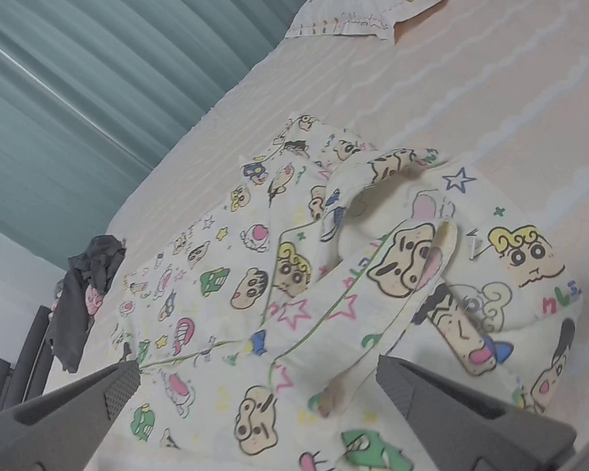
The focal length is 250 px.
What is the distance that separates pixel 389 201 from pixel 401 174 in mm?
25

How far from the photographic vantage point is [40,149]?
1202mm

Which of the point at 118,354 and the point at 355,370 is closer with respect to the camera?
the point at 355,370

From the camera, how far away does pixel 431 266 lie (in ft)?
0.511

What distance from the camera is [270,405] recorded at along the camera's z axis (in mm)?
155

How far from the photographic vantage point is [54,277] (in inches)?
71.32

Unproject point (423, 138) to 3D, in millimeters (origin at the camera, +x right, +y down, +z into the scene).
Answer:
(127, -92, 227)

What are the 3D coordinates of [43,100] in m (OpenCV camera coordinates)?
(-1.607, -0.923, 1.022)

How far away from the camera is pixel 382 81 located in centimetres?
32.3

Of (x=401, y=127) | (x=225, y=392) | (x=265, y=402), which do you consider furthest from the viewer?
(x=401, y=127)

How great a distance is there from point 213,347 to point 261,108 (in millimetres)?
566

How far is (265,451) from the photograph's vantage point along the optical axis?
0.438ft

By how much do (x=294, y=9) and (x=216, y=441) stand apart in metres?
1.852

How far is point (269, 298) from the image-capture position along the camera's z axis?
8.36 inches

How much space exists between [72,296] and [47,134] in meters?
1.498

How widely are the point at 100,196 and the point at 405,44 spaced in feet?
6.947

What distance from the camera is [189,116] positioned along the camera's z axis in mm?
1452

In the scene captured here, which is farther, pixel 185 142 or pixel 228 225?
pixel 185 142

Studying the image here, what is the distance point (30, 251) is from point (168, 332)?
9.061 ft

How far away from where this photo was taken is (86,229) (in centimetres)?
174.2

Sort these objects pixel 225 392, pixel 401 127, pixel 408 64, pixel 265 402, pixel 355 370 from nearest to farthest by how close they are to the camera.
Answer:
1. pixel 355 370
2. pixel 265 402
3. pixel 225 392
4. pixel 401 127
5. pixel 408 64

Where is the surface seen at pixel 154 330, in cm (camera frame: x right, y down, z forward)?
(-21.0, 14.7, 33.1)

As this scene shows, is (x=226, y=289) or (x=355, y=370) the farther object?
(x=226, y=289)
